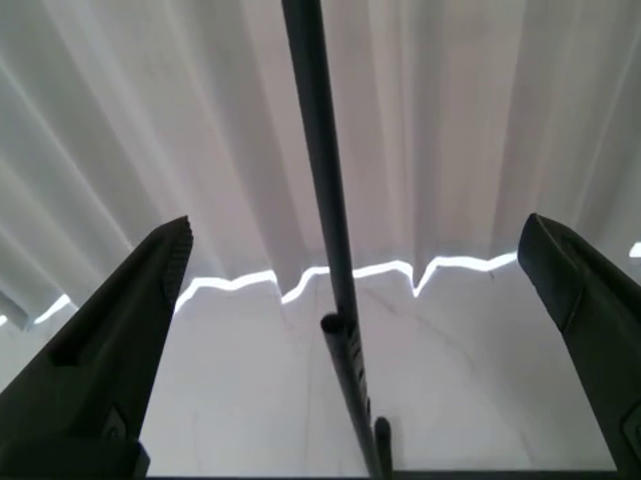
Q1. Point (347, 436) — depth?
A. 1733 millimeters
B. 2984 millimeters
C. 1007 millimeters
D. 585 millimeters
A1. C

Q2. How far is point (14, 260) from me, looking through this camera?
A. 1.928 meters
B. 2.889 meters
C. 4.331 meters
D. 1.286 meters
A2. D

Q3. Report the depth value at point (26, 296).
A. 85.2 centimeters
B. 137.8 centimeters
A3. B

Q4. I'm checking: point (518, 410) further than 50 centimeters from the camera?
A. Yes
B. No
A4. A

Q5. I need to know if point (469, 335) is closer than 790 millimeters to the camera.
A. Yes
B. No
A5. B

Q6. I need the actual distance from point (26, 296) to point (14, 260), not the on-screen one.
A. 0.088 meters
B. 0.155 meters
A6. B

